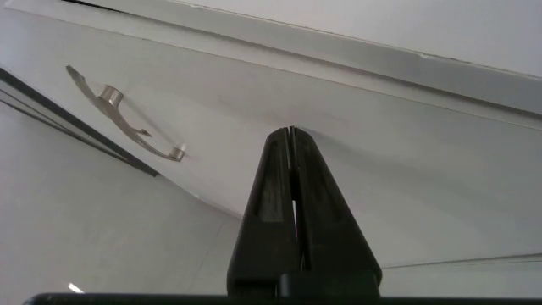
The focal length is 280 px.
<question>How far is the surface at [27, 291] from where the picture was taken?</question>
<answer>894 millimetres</answer>
